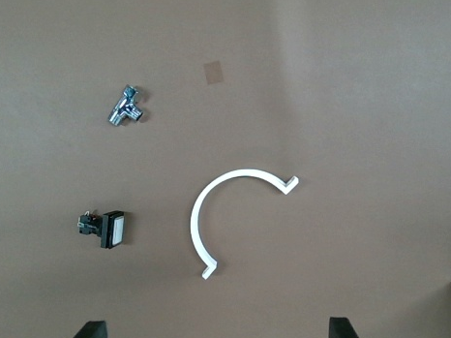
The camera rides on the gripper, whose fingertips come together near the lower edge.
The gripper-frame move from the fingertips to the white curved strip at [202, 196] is 0.050 m to the left, 0.013 m up and 0.385 m forward.
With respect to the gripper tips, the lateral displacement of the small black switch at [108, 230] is 0.182 m to the left.
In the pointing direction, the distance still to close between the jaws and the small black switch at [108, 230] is 0.365 m.
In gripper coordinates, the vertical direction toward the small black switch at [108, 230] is down.
